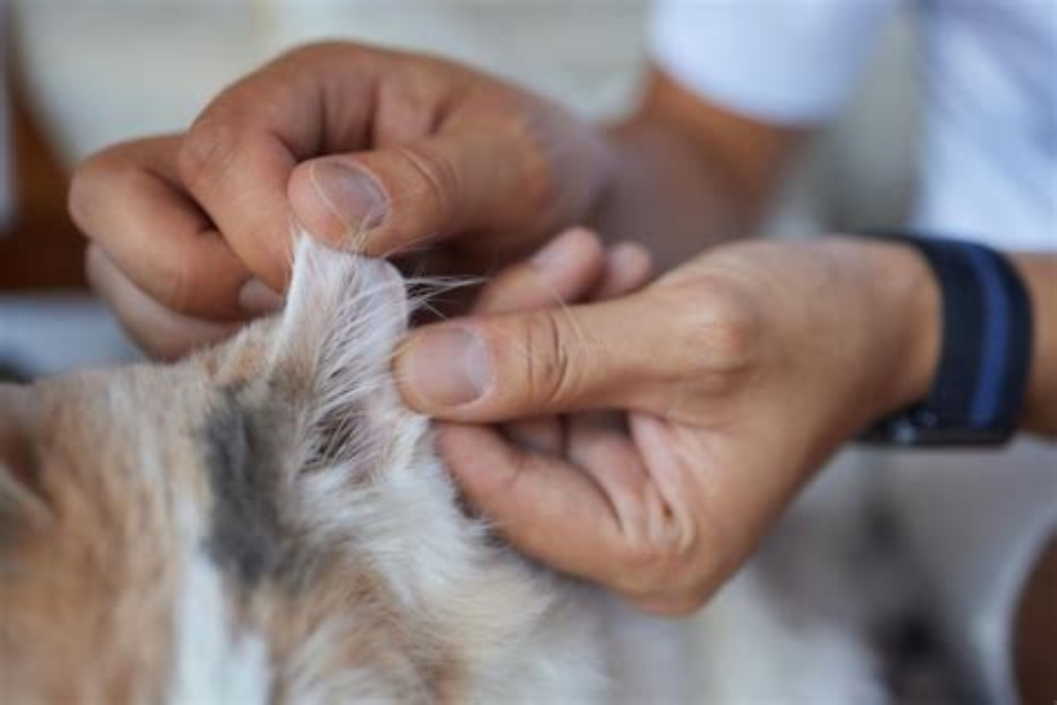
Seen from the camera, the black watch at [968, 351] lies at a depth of 49 centimeters.
